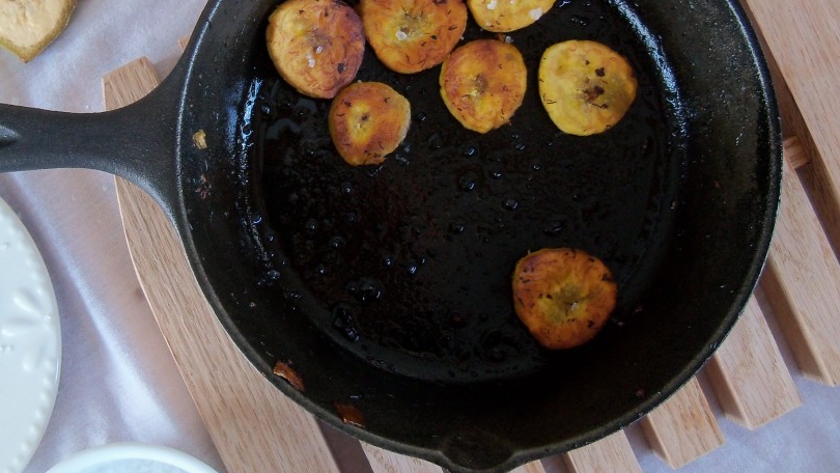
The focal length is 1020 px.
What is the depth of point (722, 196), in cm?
39.0
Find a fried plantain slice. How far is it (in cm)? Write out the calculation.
Position in the image: (563, 296)
Opposite edges: (518, 262), (604, 325)
Size in pixels = sqrt((604 - 518)^2 + (325 - 262)^2) = 107 px
Actual size ≈ 4.0 cm
Depth = focal length * actual size / size in pixels = 1020 * 4.0 / 107 = 38.1 cm
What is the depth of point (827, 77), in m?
0.40
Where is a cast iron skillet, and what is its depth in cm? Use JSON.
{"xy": [447, 190], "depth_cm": 39.8}
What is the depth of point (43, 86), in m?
0.43
